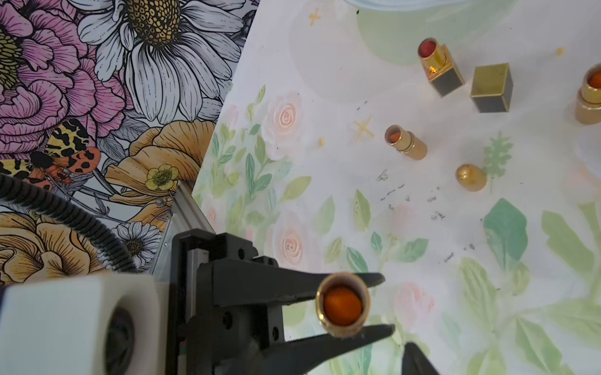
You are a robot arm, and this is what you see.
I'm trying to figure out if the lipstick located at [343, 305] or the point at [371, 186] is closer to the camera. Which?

lipstick located at [343, 305]

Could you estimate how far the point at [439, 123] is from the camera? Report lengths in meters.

0.261

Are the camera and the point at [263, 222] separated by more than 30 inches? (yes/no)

No.

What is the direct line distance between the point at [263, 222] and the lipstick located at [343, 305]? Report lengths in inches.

13.3

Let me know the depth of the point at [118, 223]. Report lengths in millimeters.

607

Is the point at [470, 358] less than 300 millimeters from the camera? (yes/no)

Yes.

